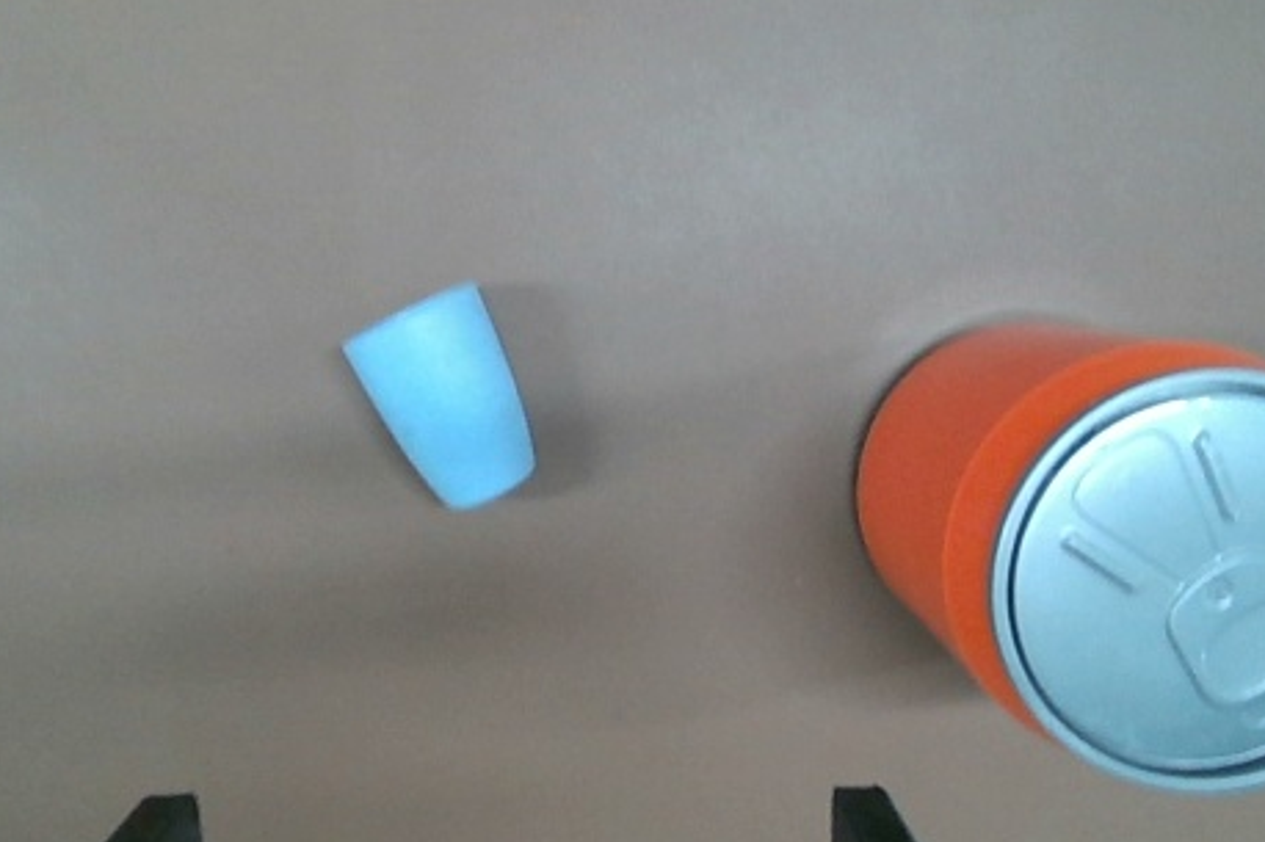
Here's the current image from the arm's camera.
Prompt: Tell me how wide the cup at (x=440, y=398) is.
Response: Around 7.3 cm across.

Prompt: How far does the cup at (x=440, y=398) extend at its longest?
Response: Maybe 11.2 cm.

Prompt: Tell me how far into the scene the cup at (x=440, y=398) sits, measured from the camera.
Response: Depth: 53.9 cm.

